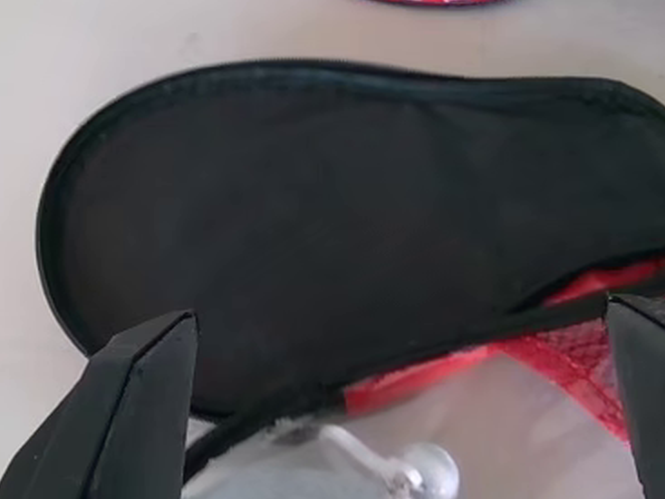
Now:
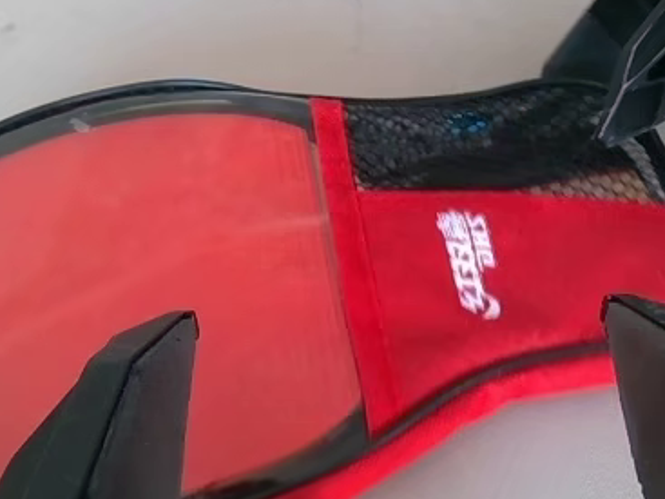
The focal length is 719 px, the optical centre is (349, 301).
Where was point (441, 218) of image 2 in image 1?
moved
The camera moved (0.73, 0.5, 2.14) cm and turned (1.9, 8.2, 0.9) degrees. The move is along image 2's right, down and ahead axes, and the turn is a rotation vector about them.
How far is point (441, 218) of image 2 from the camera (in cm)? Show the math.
In image 1: it moved, so can't triangulate
Estimated depth ≈ 26.0 cm
